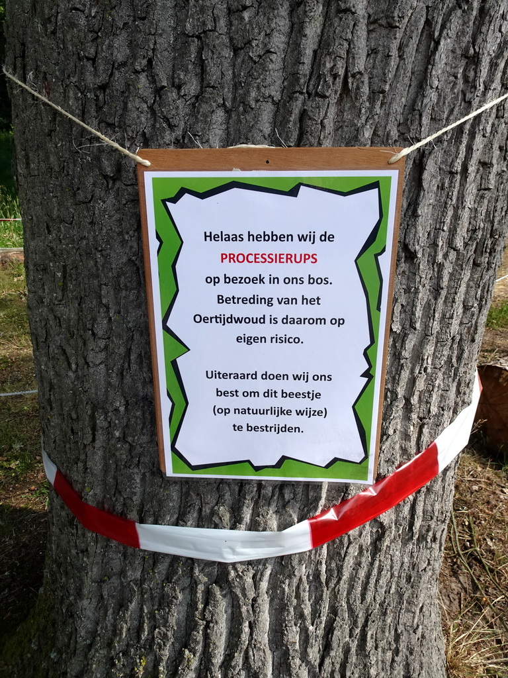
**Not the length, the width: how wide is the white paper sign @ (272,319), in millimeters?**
219 millimeters

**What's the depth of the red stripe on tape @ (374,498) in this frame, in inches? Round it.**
30 inches

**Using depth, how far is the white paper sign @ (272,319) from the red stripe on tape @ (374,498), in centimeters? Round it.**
24 centimeters

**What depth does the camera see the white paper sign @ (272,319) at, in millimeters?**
676 millimeters

